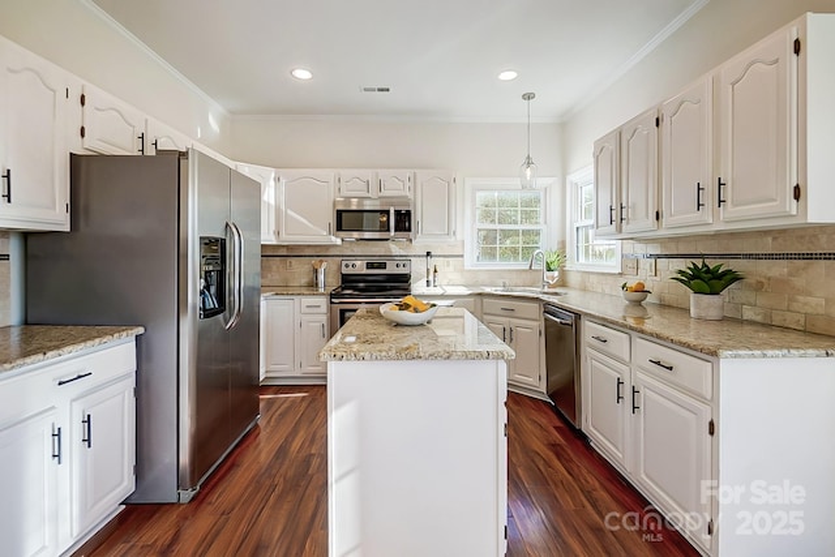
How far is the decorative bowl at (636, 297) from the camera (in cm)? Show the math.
Endpoints: (622, 294), (649, 293)
Physical span ≈ 18.8 cm
Apparent span = √((649 − 622)² + (294 − 293)²) = 27 px
Focal length ≈ 400 px
Distance = focal length × physical span / apparent span = 400 × 18.8 / 27 = 278.5 cm
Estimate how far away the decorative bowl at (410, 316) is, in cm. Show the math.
Endpoints: (379, 311), (436, 314)
Physical span ≈ 27.8 cm
Apparent span = √((436 − 379)² + (314 − 311)²) = 57 px
Distance = focal length × physical span / apparent span = 400 × 27.8 / 57 = 195.1 cm
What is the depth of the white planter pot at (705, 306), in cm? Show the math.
Endpoints: (689, 306), (724, 306)
Physical span ≈ 18.9 cm
Apparent span = 724 − 689 = 35 px
Distance = focal length × physical span / apparent span = 400 × 18.9 / 35 = 216.0 cm
